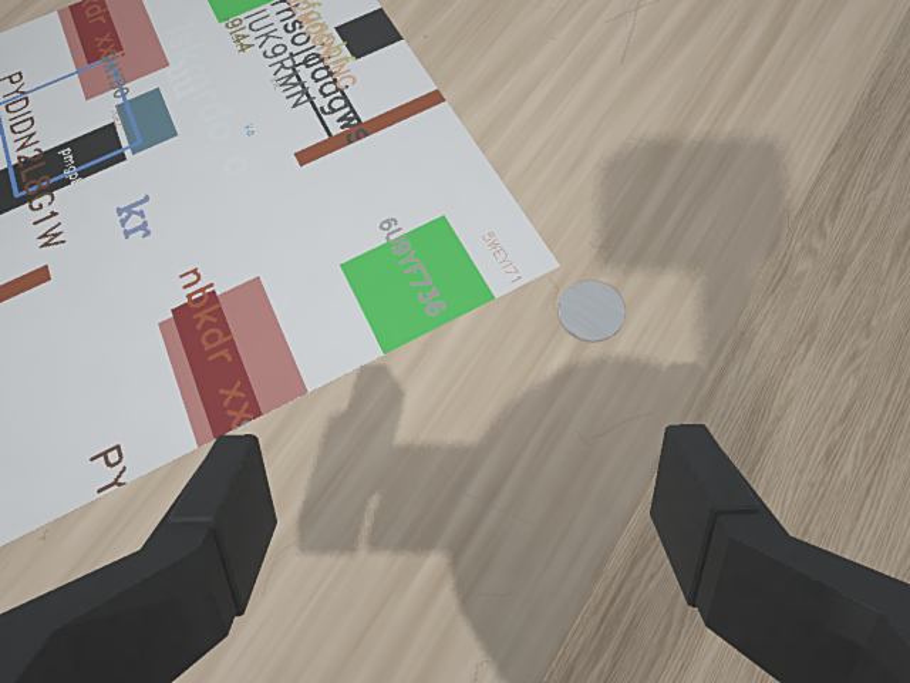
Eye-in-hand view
You point straight at the coin after moving 4 centimeters right and 1 centimeter up.
The z-distance from the camera to the coin is 16 centimeters.
From the current fingertip position, the sheet of paper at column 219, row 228 is reached by moving 8 centimeters left, 2 centimeters up and 10 centimeters forward.
For the fingers to line up with the surface at column 377, row 10, the hand should shift 3 centimeters left.
Moving straight along its axis, the tool tip reaches the level of the surface at column 377, row 10 after 17 centimeters.
Projected onto the approach axis, the distance from the fingertips to the surface at column 398, row 386 comes to 5 centimeters.
